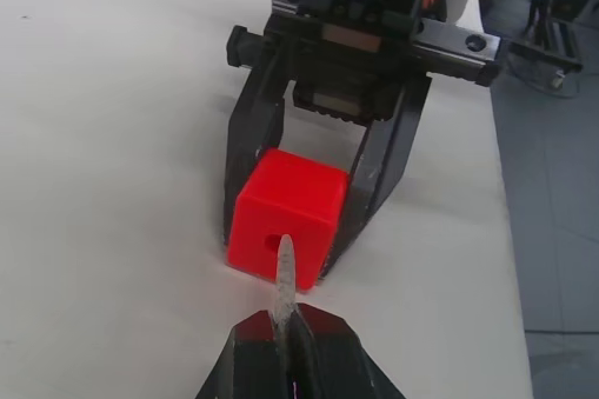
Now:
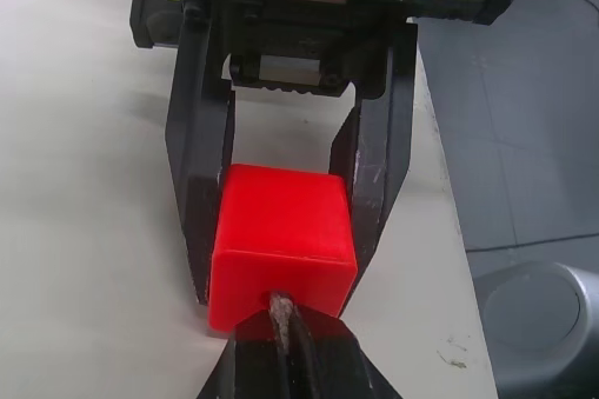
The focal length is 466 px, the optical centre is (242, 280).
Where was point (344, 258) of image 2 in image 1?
moved
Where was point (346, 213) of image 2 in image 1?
moved
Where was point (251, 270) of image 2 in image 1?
moved
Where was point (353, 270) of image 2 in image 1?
moved
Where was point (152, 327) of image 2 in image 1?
[183, 301]
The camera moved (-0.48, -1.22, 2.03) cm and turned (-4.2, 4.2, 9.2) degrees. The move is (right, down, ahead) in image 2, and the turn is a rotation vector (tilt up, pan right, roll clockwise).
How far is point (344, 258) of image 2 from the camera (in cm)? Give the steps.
Match in image 1: it moved, so can't triangulate
Estimated depth ≈ 9.8 cm
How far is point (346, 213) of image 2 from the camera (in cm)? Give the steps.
Match in image 1: it moved, so can't triangulate
Estimated depth ≈ 10.1 cm
